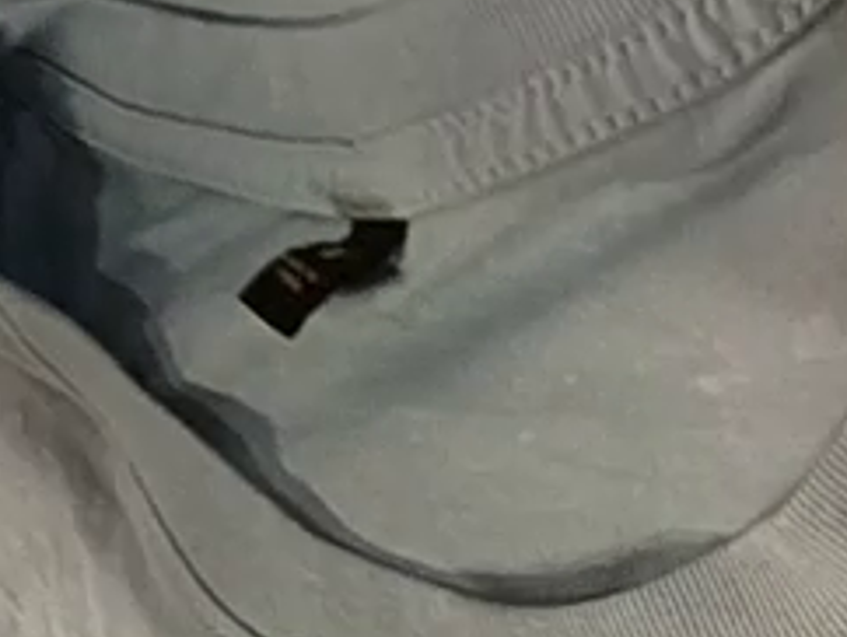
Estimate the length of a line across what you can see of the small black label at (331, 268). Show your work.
Real size ~ 2.2 cm
Opposite edges: (258, 314), (404, 224)
Size in the image = sqrt((404 - 258)**2 + (314 - 224)**2) = 172 px
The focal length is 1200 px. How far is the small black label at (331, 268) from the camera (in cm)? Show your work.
Depth = focal length * real size / size in the image = 1200 * 2.2 / 172 = 15.3 cm
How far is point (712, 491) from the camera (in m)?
0.124
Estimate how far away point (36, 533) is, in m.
0.199
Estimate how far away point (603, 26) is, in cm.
12.5
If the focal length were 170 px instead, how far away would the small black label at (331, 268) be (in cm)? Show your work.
Depth = focal length * real size / size in the image = 170 * 2.2 / 172 = 2.2 cm
